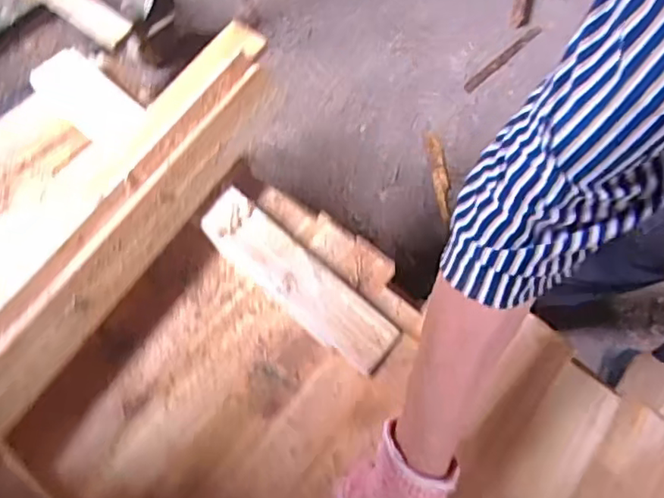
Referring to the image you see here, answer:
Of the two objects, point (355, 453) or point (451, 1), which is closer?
point (355, 453)

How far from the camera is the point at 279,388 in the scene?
60.1 cm

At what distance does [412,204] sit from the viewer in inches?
45.83

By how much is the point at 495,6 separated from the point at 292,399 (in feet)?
3.692

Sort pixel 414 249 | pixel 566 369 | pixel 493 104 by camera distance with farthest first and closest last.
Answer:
1. pixel 493 104
2. pixel 414 249
3. pixel 566 369

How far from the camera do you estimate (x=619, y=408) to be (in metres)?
0.557

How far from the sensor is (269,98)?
0.641 m

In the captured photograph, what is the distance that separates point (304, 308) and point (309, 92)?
2.372 feet

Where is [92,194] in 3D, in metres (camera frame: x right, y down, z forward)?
(-0.279, -0.064, 0.671)

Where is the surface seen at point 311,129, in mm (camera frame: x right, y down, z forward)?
(-43, -244, 1181)

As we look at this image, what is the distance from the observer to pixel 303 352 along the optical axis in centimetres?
63.0

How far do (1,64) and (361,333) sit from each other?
1.109 metres

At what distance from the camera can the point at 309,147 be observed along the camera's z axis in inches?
45.82

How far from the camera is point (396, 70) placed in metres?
1.241

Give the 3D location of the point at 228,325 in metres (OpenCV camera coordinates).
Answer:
(-0.108, 0.076, 0.620)

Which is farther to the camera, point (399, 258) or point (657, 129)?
point (399, 258)

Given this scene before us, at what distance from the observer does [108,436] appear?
57.2 cm

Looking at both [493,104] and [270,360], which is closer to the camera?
[270,360]

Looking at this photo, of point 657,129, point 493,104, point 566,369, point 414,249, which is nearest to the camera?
point 657,129

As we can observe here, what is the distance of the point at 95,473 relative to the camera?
56.2 centimetres

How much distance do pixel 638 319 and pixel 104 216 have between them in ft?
3.331

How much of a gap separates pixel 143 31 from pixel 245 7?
279 mm

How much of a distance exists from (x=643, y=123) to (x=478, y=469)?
1.099 ft
